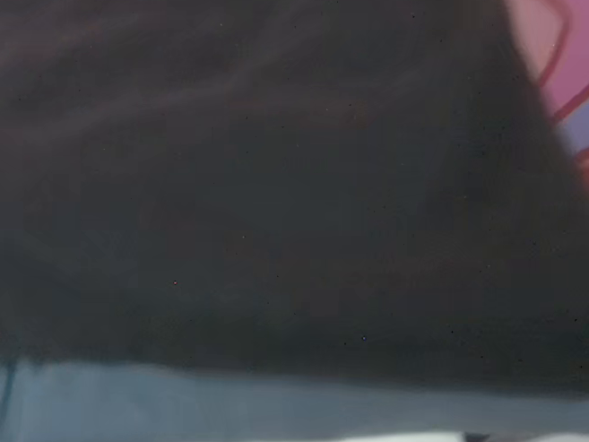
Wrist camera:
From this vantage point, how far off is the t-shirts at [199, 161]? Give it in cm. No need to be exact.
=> 15 cm
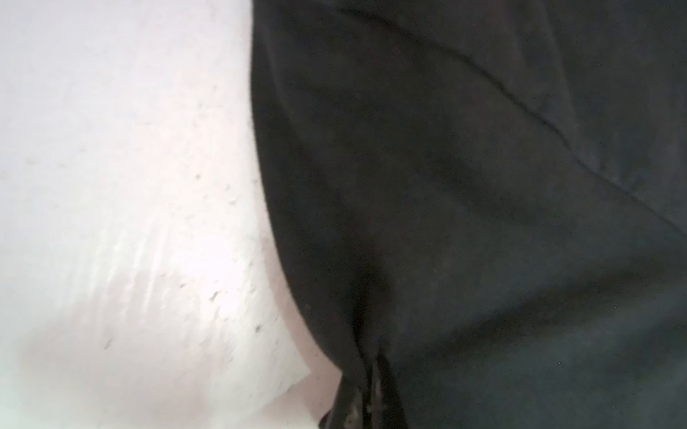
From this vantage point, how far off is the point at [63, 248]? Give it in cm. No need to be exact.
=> 9 cm
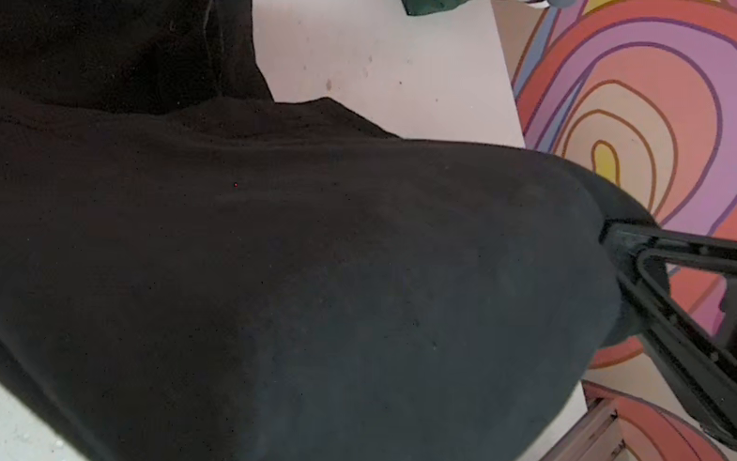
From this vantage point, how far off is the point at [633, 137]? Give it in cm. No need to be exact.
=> 73 cm
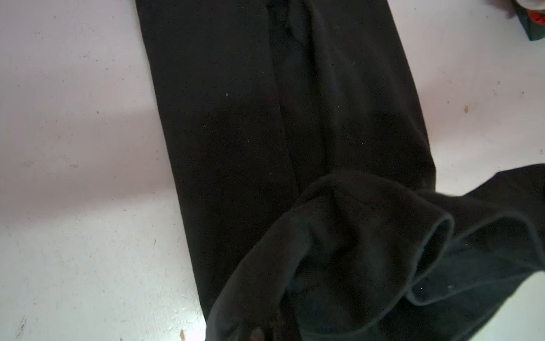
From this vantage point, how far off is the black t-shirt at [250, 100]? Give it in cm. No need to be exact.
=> 20 cm
